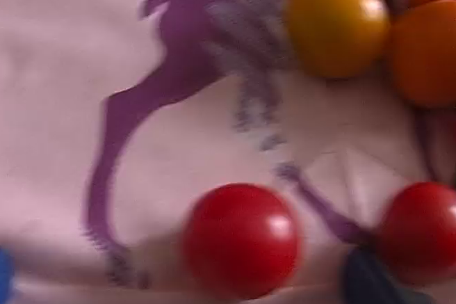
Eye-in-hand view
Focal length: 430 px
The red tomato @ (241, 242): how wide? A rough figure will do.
~0.03 meters
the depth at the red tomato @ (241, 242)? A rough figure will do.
~0.09 meters
